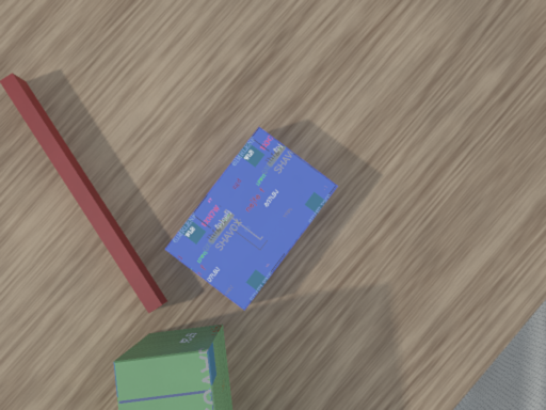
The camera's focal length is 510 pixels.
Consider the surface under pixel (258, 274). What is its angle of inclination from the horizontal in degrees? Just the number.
0
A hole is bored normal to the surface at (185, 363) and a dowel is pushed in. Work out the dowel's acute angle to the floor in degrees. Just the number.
90
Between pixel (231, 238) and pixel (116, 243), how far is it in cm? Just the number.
7.2
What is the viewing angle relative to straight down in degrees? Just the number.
3
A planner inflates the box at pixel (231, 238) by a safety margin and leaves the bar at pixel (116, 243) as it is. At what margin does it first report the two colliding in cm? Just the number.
2.1
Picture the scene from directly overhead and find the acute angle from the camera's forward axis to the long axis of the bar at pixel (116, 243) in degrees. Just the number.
34
